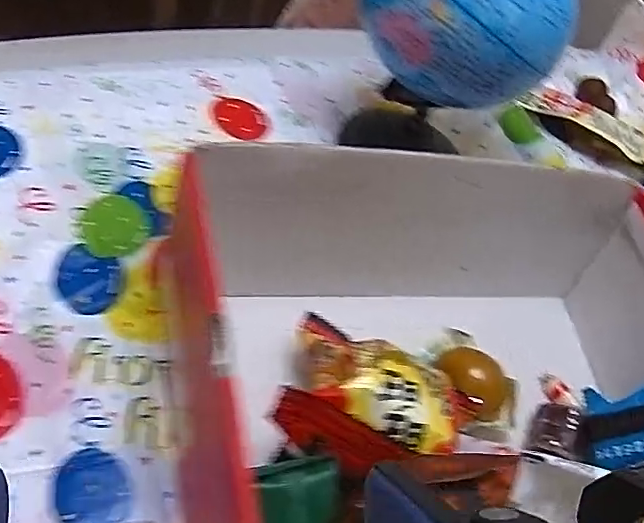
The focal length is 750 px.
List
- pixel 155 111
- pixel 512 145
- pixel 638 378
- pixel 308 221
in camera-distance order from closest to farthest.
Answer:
pixel 308 221
pixel 638 378
pixel 155 111
pixel 512 145

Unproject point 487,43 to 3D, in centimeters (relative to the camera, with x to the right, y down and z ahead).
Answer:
(9.3, -11.9, 39.4)

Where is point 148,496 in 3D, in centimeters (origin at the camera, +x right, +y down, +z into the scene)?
(-7.6, 10.6, 32.0)

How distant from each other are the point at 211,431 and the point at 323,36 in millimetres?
436

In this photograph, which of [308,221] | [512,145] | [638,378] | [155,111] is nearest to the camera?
[308,221]

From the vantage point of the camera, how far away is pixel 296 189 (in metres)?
0.361

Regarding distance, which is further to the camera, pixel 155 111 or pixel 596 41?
pixel 596 41

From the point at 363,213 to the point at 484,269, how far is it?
10.3cm

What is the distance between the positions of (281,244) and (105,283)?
9.7cm

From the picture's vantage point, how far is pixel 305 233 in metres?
0.386

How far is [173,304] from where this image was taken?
0.345 meters

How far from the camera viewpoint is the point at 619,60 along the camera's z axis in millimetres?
701

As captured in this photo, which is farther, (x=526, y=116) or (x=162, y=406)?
(x=526, y=116)

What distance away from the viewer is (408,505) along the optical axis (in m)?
0.121

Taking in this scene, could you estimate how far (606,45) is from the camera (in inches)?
27.97

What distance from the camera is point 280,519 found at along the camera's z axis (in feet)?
0.943

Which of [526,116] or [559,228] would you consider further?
[526,116]

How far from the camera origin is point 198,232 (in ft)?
0.980

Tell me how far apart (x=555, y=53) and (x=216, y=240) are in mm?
225

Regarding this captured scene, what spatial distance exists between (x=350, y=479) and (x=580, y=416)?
0.513 ft

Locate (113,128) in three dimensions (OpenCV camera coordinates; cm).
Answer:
(-13.5, -8.9, 47.5)

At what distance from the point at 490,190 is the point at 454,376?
0.100 m

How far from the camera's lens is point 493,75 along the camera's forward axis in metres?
0.411
